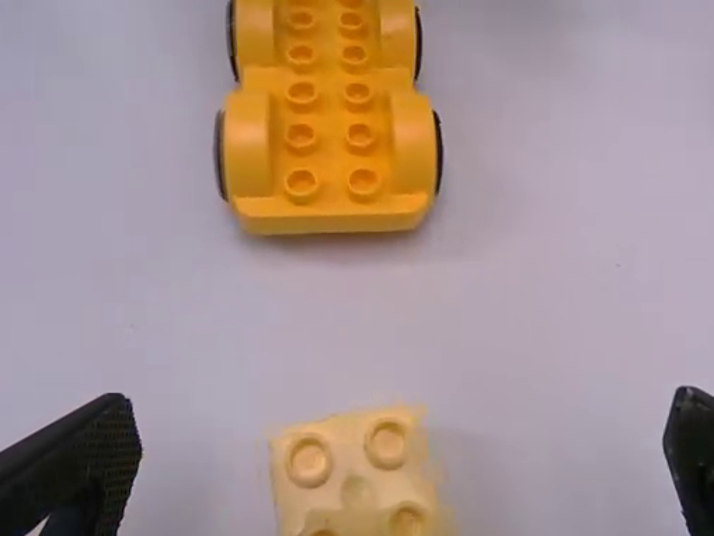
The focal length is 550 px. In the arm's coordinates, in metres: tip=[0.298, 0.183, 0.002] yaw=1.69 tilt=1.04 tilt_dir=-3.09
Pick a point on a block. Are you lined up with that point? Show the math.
Block: pixel (361, 481)
Going straight down, the gripper lands at: (389, 448)
Error right in the image: about -0.006 m
Error up in the image: about -0.006 m
Image right, in the arm's axes = (cos(yaw), sin(yaw)) = (cos(1.69), sin(1.69)) = (-0.119, 0.993)
Image up, in the arm's axes = (-sin(yaw), cos(yaw)) = (-0.993, -0.119)
Move = error right * image right + error up * image up = -0.006 * (-0.119, 0.993) + (-0.006) * (-0.993, -0.119) = (0.007, -0.005) m
Target = tip + move = (0.298, 0.183) + (0.007, -0.005) = (0.305, 0.178) m
Length of the move = sqrt(0.007^2 + (-0.005)^2) = 0.009 m
Lined up (within 0.02 m)? 0.009 < 0.02, so yes
